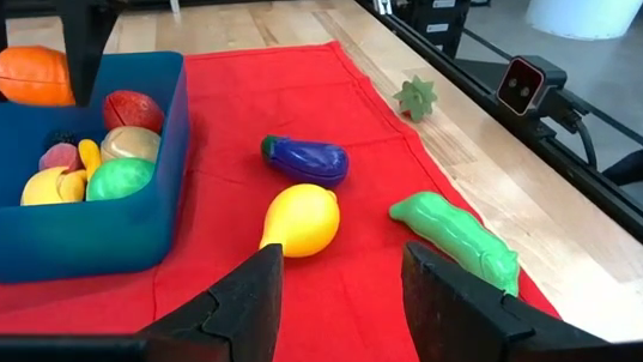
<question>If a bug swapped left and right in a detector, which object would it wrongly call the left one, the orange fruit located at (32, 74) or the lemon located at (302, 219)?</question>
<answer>the lemon</answer>
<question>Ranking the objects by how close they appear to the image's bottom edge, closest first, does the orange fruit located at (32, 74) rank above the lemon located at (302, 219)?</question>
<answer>no</answer>
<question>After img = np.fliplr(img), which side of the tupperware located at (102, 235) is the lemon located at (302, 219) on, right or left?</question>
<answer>left</answer>
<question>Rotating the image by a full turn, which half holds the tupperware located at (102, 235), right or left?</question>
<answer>left</answer>
